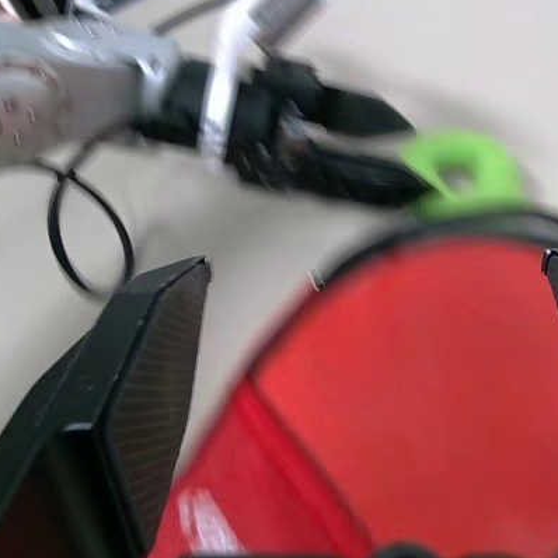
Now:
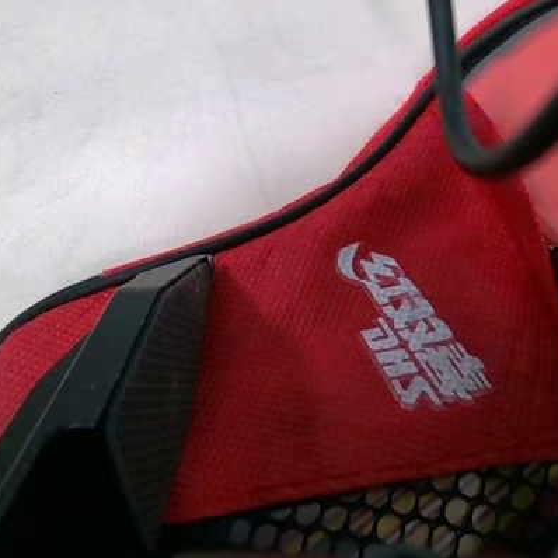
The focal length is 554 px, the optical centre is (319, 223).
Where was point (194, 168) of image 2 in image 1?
hidden
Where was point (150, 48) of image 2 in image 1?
hidden
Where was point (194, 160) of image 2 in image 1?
hidden
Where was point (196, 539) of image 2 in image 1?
out of view
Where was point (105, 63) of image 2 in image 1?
hidden
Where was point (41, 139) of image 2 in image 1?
hidden
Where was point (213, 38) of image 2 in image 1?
hidden
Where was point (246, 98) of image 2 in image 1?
hidden
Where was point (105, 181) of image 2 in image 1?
hidden
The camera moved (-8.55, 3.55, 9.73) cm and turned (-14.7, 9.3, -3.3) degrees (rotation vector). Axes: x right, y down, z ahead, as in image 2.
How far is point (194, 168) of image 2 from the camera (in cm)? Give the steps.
Same point in image 1: hidden, so can't triangulate
Estimated depth: about 14.1 cm
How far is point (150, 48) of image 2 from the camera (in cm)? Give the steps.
Same point in image 1: hidden, so can't triangulate
Estimated depth: about 16.5 cm
